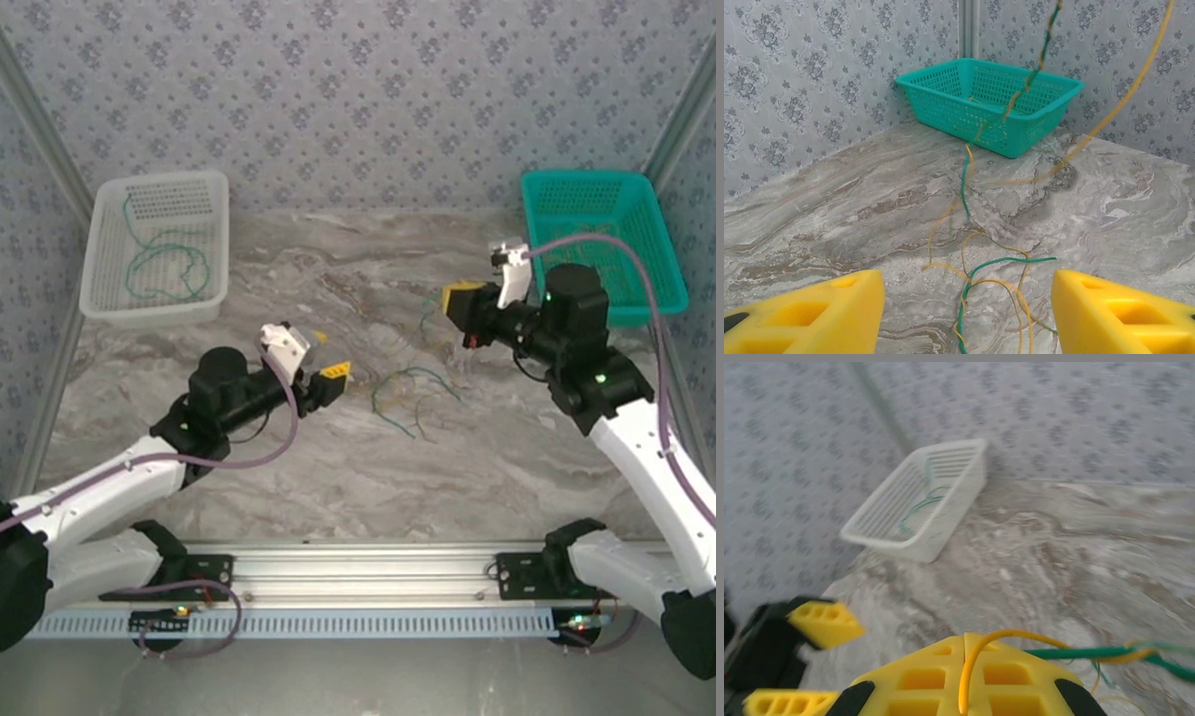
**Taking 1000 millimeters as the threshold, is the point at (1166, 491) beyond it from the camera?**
no

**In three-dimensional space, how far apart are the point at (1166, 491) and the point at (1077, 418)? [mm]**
approximately 198 millimeters

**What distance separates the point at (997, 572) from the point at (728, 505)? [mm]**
approximately 585 millimeters

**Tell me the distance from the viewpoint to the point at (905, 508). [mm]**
approximately 794 millimeters

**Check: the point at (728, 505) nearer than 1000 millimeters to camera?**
yes

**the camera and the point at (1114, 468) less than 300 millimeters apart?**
no

